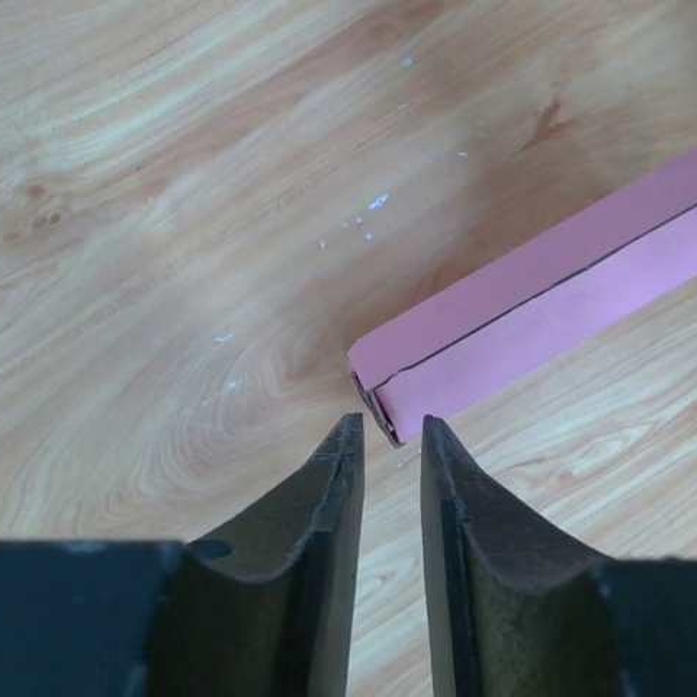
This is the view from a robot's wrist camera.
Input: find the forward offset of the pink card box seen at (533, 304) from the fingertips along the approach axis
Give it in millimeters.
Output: 33 millimeters.
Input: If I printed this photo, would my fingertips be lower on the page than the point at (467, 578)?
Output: No.
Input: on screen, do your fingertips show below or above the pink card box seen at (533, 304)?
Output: Below.
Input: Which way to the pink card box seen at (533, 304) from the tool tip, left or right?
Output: Right.
